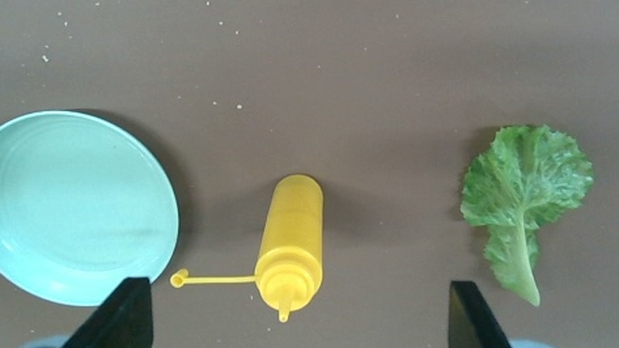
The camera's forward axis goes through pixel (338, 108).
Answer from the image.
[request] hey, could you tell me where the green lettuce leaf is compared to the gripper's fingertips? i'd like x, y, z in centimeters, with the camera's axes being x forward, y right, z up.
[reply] (29.6, 18.1, -1.6)
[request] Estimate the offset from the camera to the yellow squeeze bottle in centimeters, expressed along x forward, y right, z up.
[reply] (36.9, -3.5, -9.3)
